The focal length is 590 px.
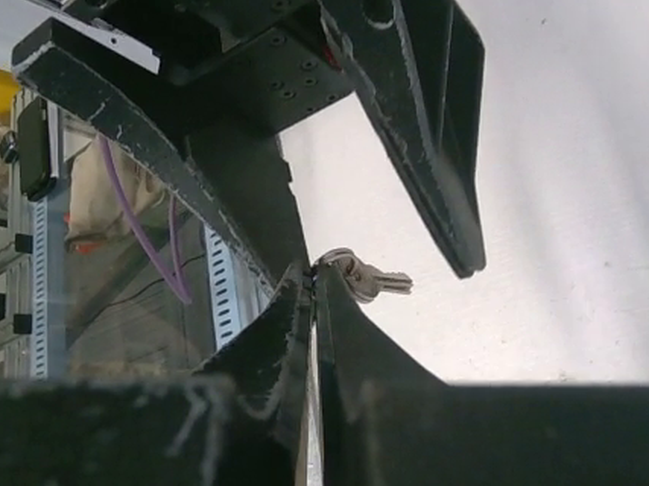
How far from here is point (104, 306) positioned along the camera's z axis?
36.91 inches

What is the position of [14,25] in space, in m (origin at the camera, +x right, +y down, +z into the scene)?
(-0.232, -0.163, 0.428)

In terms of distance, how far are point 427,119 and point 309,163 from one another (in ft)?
1.367

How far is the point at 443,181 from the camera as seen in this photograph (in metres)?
0.162

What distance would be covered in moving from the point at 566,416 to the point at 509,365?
419 mm

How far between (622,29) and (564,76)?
1.93 inches

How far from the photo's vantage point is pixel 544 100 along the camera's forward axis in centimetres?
43.9

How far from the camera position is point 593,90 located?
1.372ft

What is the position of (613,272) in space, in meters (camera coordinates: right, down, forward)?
(0.192, 0.020, 0.395)

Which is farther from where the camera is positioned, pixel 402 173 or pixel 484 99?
pixel 484 99

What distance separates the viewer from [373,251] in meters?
0.514

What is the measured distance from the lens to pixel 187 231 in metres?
0.691

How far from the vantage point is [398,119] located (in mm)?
152

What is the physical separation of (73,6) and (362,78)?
86 mm

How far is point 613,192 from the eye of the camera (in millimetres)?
402

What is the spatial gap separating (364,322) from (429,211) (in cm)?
6.6

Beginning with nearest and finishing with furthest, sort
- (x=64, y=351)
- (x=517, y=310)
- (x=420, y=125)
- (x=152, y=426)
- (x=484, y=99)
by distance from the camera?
(x=152, y=426), (x=420, y=125), (x=517, y=310), (x=484, y=99), (x=64, y=351)

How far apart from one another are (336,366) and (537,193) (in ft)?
1.268

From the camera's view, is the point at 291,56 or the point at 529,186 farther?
the point at 529,186

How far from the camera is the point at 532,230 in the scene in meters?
0.432

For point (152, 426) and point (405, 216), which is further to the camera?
point (405, 216)

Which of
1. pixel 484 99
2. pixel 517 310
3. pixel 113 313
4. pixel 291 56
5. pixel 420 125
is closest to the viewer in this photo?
pixel 420 125

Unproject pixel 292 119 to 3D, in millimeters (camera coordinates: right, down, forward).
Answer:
(-12, -47, 222)
